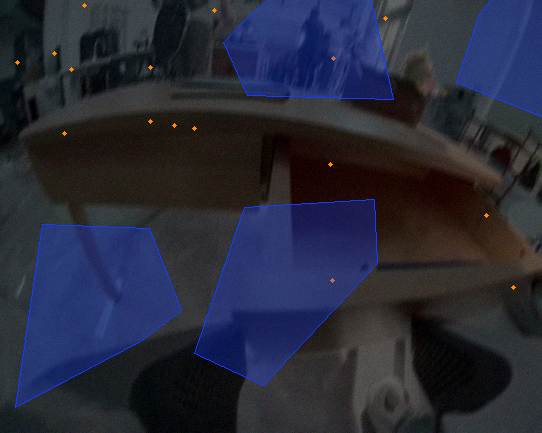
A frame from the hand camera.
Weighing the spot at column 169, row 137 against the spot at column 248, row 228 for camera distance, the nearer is the spot at column 169, row 137.
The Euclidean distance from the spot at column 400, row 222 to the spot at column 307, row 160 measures 0.179 m.
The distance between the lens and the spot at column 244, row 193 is 0.241 m.
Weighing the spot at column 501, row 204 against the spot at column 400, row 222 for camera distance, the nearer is the spot at column 400, row 222.
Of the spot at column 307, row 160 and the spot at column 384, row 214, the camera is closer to the spot at column 384, row 214.
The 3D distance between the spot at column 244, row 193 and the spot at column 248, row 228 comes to 0.454 m.
